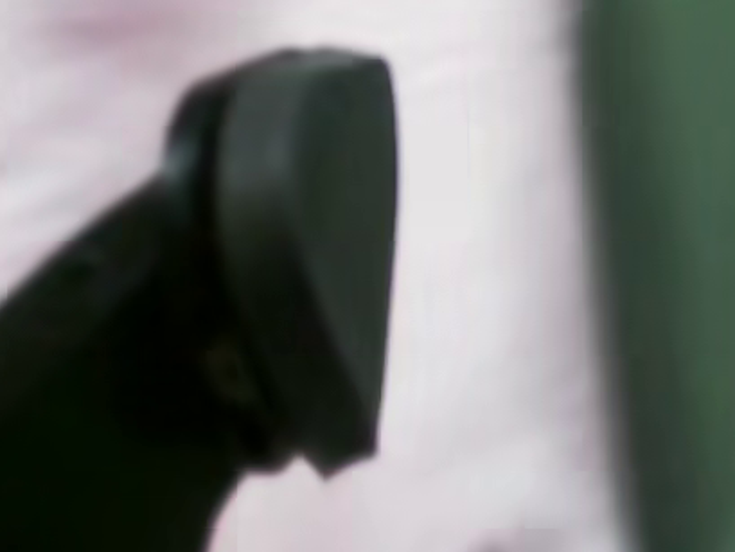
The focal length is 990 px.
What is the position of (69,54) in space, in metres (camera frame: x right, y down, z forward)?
(-0.070, -0.054, 0.256)

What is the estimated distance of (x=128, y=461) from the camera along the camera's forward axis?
8.5cm

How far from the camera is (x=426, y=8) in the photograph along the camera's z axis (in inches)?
9.97

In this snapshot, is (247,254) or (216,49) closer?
(247,254)

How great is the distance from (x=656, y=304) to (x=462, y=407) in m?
0.05

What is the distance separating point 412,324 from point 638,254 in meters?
0.06

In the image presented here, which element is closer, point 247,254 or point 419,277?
point 247,254

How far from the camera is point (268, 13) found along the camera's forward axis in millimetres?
258

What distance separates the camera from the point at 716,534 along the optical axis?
21.6cm

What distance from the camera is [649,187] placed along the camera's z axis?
0.24 m

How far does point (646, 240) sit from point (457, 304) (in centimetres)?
5.1

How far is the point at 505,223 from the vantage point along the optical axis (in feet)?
0.76

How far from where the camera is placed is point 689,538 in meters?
0.22

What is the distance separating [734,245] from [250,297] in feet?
0.58

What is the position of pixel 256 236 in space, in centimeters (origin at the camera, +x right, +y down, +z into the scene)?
(-0.9, -0.3, 8.6)

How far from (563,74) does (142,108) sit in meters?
0.10

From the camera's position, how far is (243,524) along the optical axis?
0.22 meters

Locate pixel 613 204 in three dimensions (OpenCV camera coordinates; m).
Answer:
(0.061, -0.018, 0.239)

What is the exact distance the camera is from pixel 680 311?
0.23m

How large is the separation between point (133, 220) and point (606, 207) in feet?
0.55
